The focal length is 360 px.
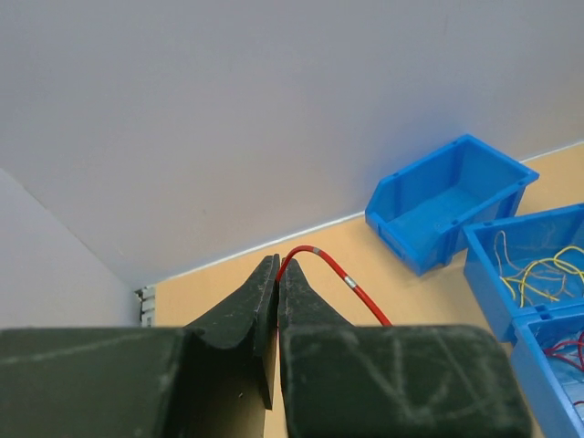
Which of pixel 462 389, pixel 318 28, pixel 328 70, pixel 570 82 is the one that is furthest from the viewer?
pixel 570 82

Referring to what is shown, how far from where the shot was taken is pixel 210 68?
45.7 cm

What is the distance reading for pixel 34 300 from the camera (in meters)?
0.454

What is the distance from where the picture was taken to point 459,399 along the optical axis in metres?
0.030

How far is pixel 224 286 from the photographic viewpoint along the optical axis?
2.217 ft

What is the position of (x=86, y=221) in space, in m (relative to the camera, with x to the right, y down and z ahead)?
(-0.339, -0.005, 0.575)

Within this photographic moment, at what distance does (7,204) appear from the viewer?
0.463m

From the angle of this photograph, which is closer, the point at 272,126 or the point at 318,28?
the point at 318,28

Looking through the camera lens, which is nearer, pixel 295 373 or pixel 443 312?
pixel 295 373

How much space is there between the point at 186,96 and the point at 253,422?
472mm

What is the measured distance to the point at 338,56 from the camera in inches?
19.23

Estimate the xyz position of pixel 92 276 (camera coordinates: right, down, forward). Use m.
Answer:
(-0.342, 0.089, 0.599)

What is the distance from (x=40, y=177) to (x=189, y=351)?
58.8 centimetres

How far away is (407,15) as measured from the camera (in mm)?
474

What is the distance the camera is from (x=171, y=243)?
2.150ft

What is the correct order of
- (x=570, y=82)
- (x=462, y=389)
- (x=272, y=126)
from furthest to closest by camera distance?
1. (x=570, y=82)
2. (x=272, y=126)
3. (x=462, y=389)

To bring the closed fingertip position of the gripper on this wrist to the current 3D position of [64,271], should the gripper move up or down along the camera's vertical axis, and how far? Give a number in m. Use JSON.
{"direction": "down", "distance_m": 0.055}

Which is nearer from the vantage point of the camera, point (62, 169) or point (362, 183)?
point (62, 169)

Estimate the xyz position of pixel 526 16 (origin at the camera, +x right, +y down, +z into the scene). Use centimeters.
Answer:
(34.0, -30.4, 51.8)

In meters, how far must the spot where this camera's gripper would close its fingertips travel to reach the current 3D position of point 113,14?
0.396

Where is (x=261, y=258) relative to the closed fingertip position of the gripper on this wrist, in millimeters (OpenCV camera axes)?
(-60, 51, 552)

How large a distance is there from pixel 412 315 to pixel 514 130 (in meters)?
0.412

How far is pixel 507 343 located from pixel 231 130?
50.7 cm

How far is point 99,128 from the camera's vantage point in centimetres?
47.4

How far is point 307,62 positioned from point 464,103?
293mm

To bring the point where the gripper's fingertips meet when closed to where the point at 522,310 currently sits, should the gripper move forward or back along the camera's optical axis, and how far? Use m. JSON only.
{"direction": "forward", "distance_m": 0.281}

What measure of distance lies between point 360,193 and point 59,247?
51.8 cm
